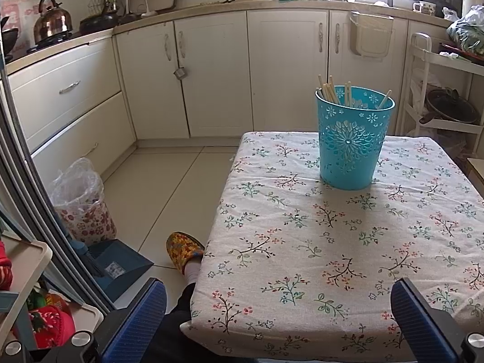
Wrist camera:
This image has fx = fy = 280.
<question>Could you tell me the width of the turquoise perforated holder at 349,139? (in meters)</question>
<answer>0.113</answer>
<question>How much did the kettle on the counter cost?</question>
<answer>Can't tell from the photo</answer>
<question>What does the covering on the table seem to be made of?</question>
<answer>Printed fabric</answer>
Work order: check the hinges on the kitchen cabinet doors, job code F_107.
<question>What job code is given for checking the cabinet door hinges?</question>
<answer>The job code for checking the hinges is F_107.</answer>
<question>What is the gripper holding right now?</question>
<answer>Nothing</answer>
